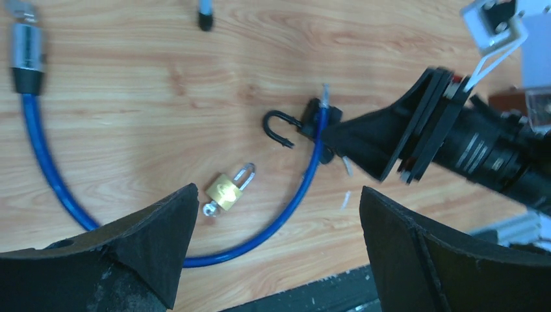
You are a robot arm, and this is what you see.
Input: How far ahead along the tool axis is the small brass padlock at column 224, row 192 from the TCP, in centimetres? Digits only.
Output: 10.0
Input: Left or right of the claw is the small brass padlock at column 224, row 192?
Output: left
